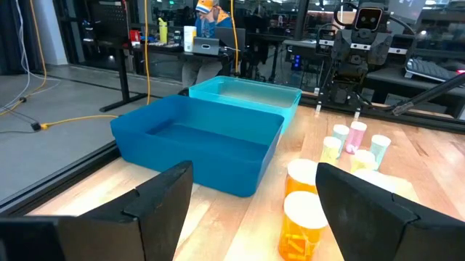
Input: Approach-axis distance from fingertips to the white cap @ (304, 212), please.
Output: 9.0 centimeters
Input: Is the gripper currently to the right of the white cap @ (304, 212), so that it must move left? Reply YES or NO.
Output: NO
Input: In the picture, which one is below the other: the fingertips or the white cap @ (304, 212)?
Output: the white cap @ (304, 212)
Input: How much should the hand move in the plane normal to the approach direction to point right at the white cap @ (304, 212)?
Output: right 5.6 centimeters and down 9.4 centimeters
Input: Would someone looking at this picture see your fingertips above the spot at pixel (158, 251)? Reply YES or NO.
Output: YES
